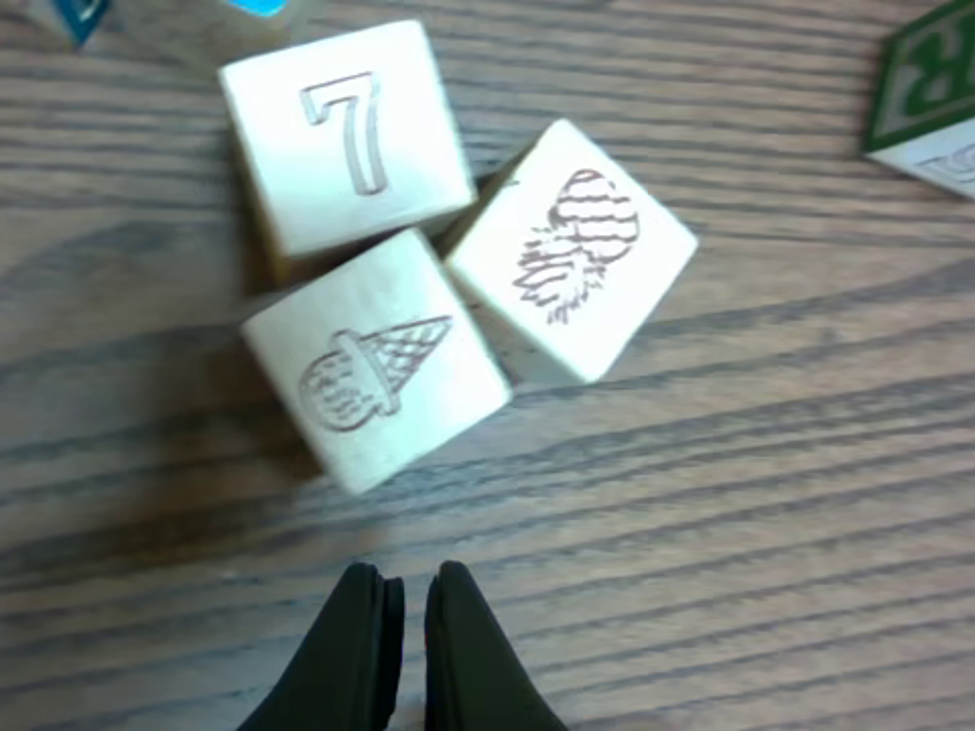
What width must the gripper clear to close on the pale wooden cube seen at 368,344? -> About 1.1 in, judging by the image.
